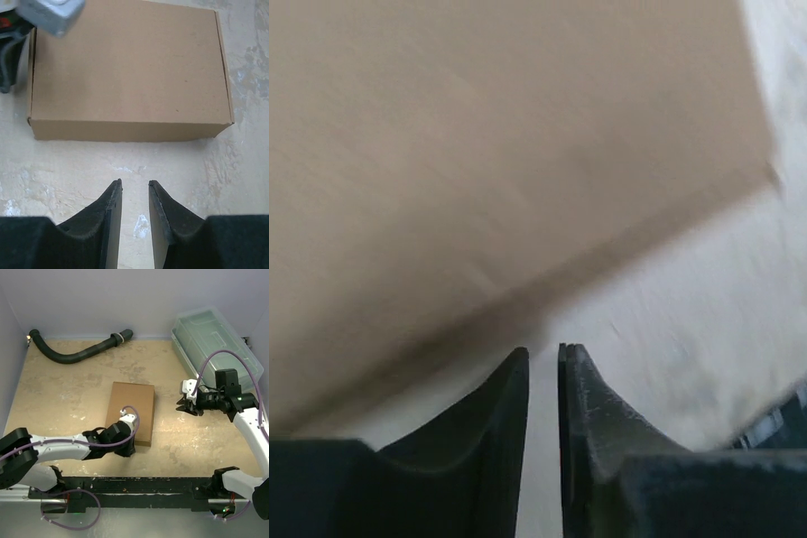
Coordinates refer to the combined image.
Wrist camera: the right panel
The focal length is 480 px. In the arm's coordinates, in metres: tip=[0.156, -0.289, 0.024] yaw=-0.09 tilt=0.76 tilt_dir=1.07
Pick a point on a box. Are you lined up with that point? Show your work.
Box: at (373, 168)
Where the gripper would land if lowered vertically: (536, 339)
Gap right in the image ≈ -0.047 m
Gap up in the image ≈ 0.054 m
Image right, in the arm's axes = (cos(yaw), sin(yaw)) = (cos(-0.09), sin(-0.09)) = (0.996, -0.090)
Image up, in the arm's axes = (-sin(yaw), cos(yaw)) = (0.090, 0.996)
Move = gap right * image right + gap up * image up = -0.047 * (0.996, -0.090) + 0.054 * (0.090, 0.996) = (-0.042, 0.058) m
New position = tip + move = (0.156, -0.289) + (-0.042, 0.058) = (0.114, -0.231) m
Distance to move = sqrt((-0.042)^2 + 0.058^2) = 0.072 m
Lined up (within 0.02 m)? 0.072 >= 0.02, so no
